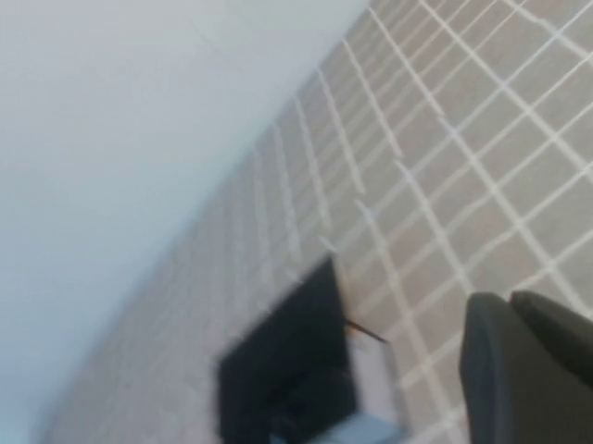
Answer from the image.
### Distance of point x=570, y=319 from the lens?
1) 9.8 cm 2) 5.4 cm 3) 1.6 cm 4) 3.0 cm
1

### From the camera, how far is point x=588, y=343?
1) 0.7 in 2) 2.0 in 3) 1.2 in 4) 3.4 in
4

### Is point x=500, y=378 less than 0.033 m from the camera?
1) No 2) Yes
1

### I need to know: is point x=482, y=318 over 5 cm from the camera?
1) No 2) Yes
2

